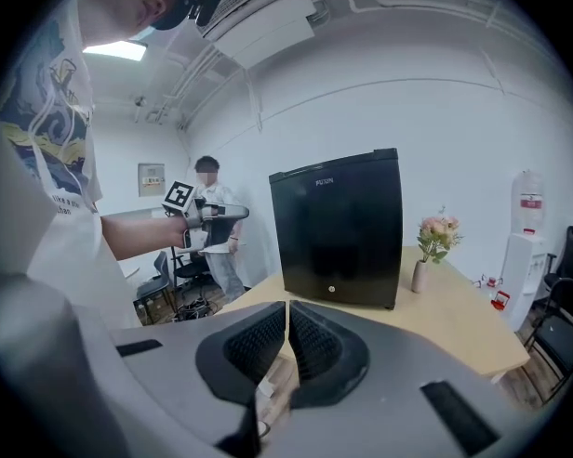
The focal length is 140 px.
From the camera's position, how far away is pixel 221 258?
119.8cm

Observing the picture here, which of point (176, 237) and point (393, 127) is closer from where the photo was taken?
point (176, 237)

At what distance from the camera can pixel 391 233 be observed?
32.4 cm

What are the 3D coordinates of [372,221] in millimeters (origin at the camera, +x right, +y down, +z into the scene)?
(232, -21, 344)

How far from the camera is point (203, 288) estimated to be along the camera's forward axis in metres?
2.029

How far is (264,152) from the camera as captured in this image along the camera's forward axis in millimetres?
1392

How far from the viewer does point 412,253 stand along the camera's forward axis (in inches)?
28.10

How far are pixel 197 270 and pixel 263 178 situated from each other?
1614mm

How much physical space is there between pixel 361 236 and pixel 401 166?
3.031 ft

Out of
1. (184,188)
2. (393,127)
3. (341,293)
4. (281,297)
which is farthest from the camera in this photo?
(393,127)

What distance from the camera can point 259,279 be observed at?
1752 millimetres

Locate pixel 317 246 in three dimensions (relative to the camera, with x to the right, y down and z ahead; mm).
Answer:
(100, 56, 440)

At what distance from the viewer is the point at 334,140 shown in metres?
1.040

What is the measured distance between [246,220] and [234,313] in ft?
5.437

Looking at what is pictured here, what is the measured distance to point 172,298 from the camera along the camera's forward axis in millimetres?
1663

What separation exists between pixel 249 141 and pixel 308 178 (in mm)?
1447

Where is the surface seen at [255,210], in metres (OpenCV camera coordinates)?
(-0.355, -0.213, 1.573)

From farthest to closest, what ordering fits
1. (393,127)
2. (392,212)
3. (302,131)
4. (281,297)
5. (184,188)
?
(302,131), (393,127), (281,297), (392,212), (184,188)

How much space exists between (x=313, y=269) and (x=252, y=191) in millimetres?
1319

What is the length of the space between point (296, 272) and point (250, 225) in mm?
1254

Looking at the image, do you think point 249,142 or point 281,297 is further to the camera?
point 249,142

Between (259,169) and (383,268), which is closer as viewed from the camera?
(383,268)

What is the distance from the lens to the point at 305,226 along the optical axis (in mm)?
449
